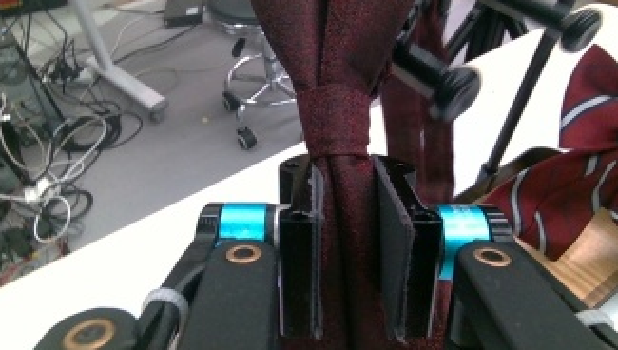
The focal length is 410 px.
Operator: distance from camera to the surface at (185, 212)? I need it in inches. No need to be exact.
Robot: 13
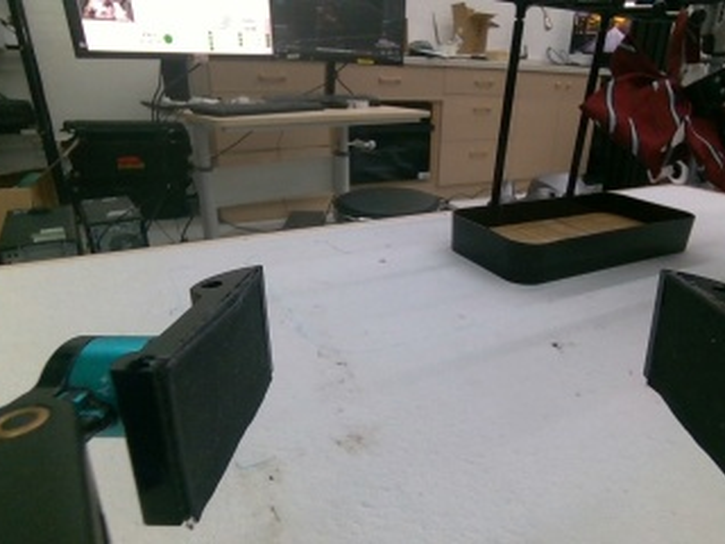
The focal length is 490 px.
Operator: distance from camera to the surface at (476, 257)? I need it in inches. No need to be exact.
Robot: 14
